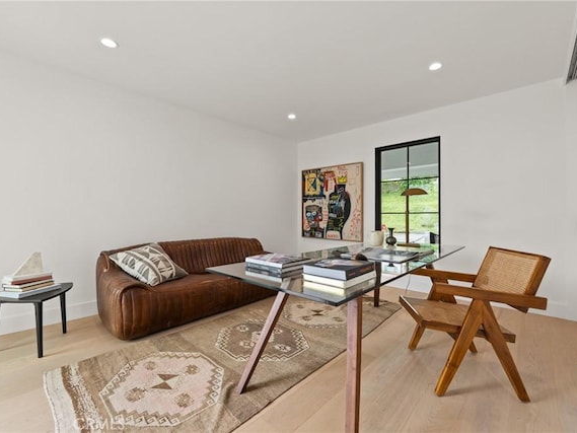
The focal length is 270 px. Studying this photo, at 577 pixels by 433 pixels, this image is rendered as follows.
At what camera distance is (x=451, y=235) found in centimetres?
321

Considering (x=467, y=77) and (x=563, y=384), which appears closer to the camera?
(x=563, y=384)

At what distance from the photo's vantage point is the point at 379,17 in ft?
6.00

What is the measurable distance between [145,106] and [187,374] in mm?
2888

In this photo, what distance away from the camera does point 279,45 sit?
84.3 inches

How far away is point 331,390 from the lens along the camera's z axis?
1553mm

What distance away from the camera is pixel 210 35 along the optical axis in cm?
205

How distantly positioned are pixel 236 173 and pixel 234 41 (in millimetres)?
2139

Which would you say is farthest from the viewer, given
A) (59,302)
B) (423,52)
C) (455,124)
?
(455,124)

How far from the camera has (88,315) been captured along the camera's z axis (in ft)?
9.13

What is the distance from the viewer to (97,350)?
208 centimetres

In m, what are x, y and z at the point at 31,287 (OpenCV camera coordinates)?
(-1.98, 0.55, 2.14)

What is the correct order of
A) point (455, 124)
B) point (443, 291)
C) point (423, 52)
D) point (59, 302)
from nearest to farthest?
point (443, 291) → point (423, 52) → point (59, 302) → point (455, 124)

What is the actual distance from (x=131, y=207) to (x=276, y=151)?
245cm

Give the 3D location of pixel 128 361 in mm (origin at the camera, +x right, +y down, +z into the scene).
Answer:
(-1101, 1000, 1884)

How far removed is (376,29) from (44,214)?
3.27 m

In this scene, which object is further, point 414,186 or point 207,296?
point 414,186

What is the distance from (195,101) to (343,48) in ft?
6.36

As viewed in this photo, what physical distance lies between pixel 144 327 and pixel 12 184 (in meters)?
1.71

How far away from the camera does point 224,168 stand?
3.93m

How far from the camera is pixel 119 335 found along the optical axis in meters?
2.18

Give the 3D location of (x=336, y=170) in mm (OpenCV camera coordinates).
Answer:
(797, -757, 4378)

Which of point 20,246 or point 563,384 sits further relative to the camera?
point 20,246
